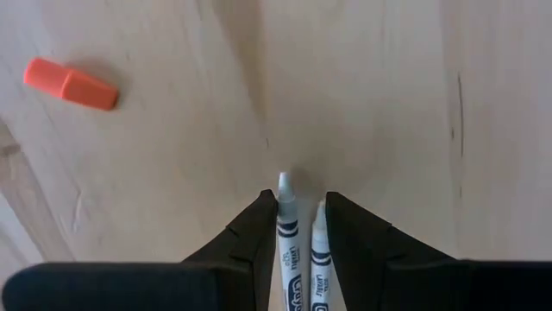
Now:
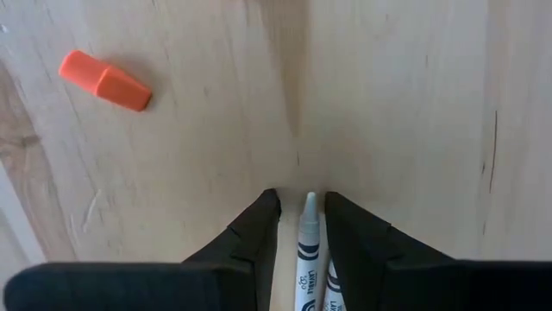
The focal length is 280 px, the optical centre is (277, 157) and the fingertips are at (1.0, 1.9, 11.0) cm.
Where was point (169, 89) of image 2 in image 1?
[134, 86]
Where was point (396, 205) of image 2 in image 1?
[370, 181]
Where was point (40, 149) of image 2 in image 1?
[21, 156]
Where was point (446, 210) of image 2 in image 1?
[419, 180]
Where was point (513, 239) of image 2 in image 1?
[488, 202]
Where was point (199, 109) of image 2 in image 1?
[166, 103]
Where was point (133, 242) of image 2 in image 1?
[123, 238]
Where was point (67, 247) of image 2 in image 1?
[62, 246]
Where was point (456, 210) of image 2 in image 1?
[430, 179]
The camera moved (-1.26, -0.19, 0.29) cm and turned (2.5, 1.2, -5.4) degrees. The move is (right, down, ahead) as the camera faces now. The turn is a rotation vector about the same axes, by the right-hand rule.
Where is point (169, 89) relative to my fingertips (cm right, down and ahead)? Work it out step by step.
Match in image 1: (134, 86)
Lens distortion: small
Without the rotation = (134, 86) rotated by (-2.5, -1.2, 5.4) degrees = (135, 85)
Parallax in x = 135 - 169 = -34 px
Pixels from centre = 135 - 277 = -142 px
Depth = (focal length * move right - pixels from centre * move ahead) / parallax = (280 * (-1.26) - (-142) * 0.29) / (-34) = (-352.8 - (-41.18)) / (-34) = -311.62 / (-34) = 9.2 cm
Right of the camera = (x - centre x) * depth / focal length = (169 - 277) * 9.2 / 280 = -3.5 cm
Down from the camera = (y - centre y) * depth / focal length = (89 - 157) * 9.2 / 280 = -2.2 cm
From the fingertips = (right, down, depth) - fingertips = (-3.5, -2.2, 9.2) - (1.0, 1.9, 11.0) = (-4.5, -4.1, -1.8) cm
Between the fingers? no
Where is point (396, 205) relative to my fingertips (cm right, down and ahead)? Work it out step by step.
Match in image 1: (370, 181)
Lens distortion: small
Without the rotation = (370, 181) rotated by (-2.5, -1.2, 5.4) degrees = (361, 202)
Parallax in x = 361 - 396 = -35 px
Pixels from centre = 361 - 277 = 84 px
Depth = (focal length * move right - pixels from centre * move ahead) / parallax = (280 * (-1.26) - 84 * 0.29) / (-35) = (-352.8 - 24.36) / (-35) = -377.16 / (-35) = 10.8 cm
Right of the camera = (x - centre x) * depth / focal length = (396 - 277) * 10.8 / 280 = 4.6 cm
Down from the camera = (y - centre y) * depth / focal length = (205 - 157) * 10.8 / 280 = 1.9 cm
From the fingertips = (right, down, depth) - fingertips = (4.6, 1.9, 10.8) - (1.0, 1.9, 11.0) = (3.6, 0.0, -0.2) cm
Between the fingers? maybe
